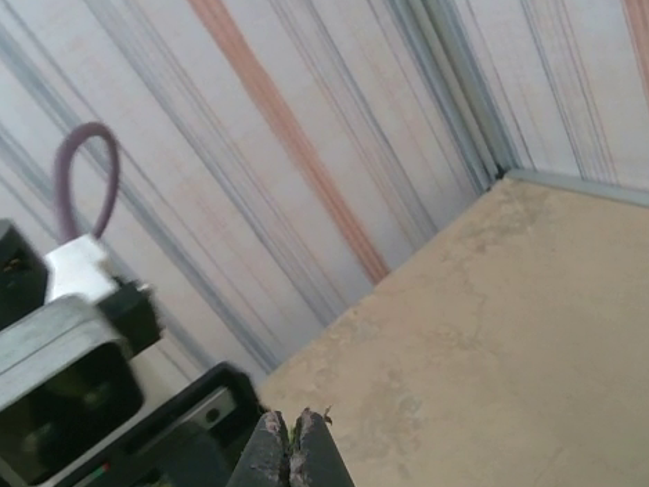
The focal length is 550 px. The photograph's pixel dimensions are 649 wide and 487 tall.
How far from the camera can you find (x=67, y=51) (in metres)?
0.625

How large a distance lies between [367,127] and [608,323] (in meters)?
0.419

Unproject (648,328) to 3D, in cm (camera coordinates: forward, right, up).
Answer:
(52.3, 29.9, -7.9)

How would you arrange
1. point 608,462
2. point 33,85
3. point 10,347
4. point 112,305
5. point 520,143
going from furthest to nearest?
point 520,143 → point 33,85 → point 608,462 → point 112,305 → point 10,347

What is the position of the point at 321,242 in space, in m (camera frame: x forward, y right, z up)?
(0.830, -0.005, 0.001)

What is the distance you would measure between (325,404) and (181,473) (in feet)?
1.690

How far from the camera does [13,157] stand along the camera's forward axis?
0.629 m

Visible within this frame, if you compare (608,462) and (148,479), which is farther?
(608,462)

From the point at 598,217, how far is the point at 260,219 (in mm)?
432

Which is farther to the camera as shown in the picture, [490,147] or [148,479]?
[490,147]

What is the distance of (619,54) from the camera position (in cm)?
60.2

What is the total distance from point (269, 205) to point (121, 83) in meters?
0.254

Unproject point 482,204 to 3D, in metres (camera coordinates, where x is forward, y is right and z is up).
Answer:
(0.823, 0.231, 0.058)

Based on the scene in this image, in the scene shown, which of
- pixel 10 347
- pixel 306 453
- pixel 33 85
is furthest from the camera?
pixel 33 85

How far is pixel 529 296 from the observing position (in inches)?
24.77

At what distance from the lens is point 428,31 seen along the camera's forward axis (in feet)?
2.586

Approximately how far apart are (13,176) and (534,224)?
0.657 m

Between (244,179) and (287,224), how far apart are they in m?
0.095

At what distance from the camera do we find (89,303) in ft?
0.477

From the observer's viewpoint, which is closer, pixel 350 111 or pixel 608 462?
pixel 608 462

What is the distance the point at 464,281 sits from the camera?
0.707 meters

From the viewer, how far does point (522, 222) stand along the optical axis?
0.743m

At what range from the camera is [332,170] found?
80.6 centimetres
